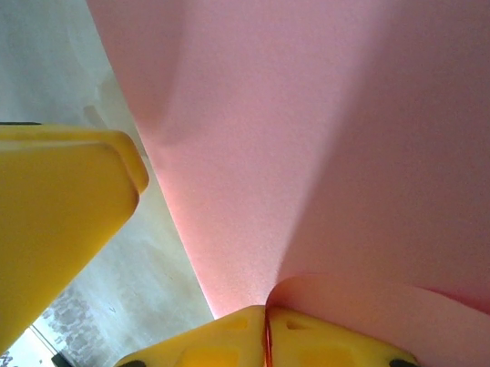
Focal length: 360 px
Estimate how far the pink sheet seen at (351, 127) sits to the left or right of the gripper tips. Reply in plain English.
Maybe 12 millimetres to the right.
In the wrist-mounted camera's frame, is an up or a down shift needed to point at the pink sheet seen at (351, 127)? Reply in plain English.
Up, in the image.
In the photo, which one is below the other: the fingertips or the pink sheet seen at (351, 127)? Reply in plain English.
In the photo, the fingertips are below the pink sheet seen at (351, 127).
